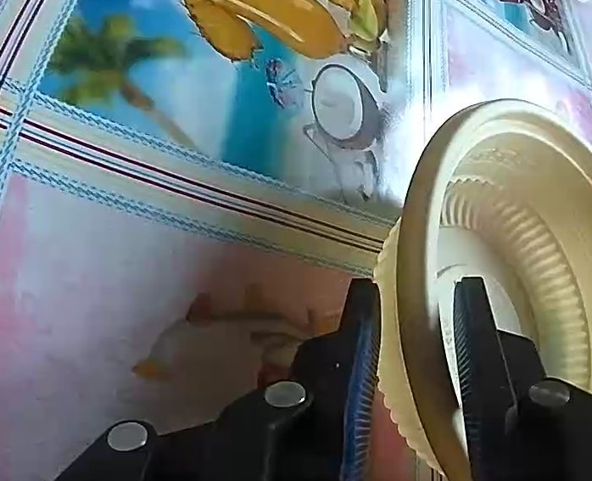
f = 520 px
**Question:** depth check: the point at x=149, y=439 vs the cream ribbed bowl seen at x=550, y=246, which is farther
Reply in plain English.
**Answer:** It's the cream ribbed bowl seen at x=550, y=246.

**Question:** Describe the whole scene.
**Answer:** A black gripper has its two fingers on either side of the rim of a cream ribbed bowl, which is tilted on its side at the right. Beneath is a shiny, colourful printed surface divided by striped bands. Its printed pictures include a palm tree and fruit.

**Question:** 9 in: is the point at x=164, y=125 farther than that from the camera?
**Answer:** nope

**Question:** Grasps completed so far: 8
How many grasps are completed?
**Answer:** 8 grasps have been completed so far.

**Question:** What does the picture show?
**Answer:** It shows a black gripper at the rim of a cream plastic-looking bowl over a colourful patterned surface.

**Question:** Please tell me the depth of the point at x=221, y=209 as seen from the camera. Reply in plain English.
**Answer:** 5.5 in from the camera.

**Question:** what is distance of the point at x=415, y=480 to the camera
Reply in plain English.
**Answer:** Around 5.8 in.

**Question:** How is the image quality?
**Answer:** The image is somewhat soft, with bright glare on the shiny surface near the bowl.

